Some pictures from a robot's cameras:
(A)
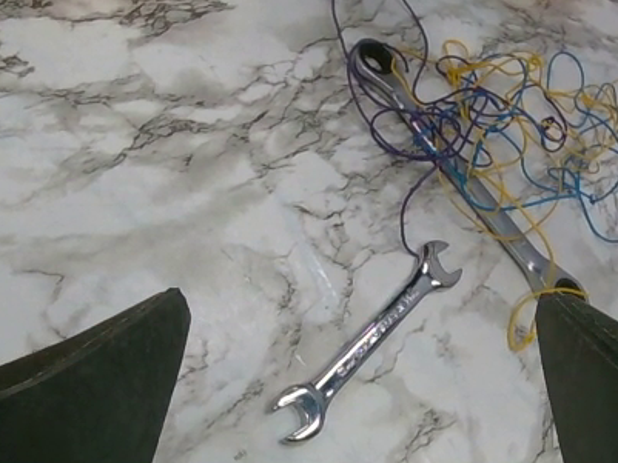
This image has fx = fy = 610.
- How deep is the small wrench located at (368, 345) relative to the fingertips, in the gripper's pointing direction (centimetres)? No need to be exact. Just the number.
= 7
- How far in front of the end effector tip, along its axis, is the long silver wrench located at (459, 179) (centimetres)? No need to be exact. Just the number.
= 20
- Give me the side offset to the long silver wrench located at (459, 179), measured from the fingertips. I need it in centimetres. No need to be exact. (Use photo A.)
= right by 5
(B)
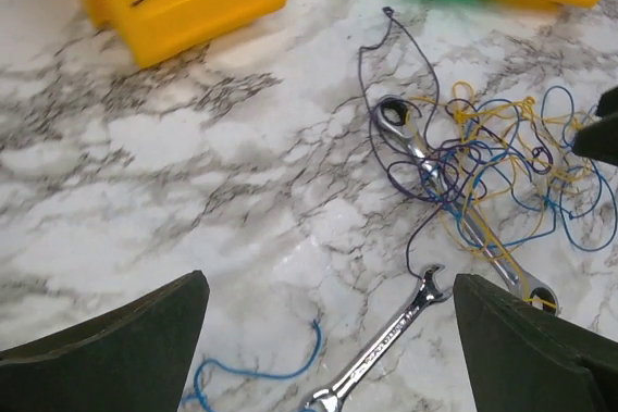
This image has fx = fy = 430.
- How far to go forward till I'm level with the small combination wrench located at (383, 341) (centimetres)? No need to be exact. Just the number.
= 5
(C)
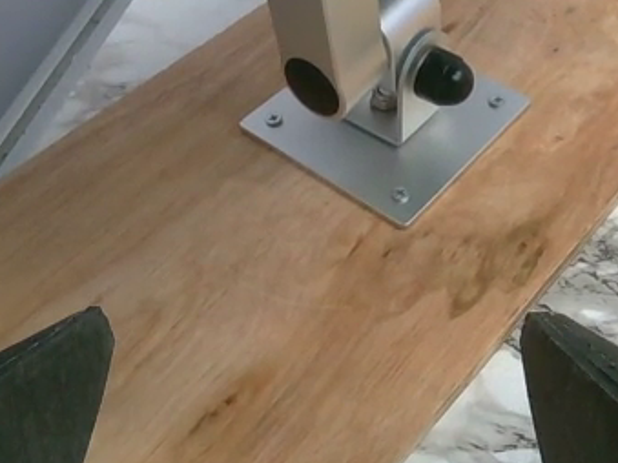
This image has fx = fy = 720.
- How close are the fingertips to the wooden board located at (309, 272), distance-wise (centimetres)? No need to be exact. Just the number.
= 14
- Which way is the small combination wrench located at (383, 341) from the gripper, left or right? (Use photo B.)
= right
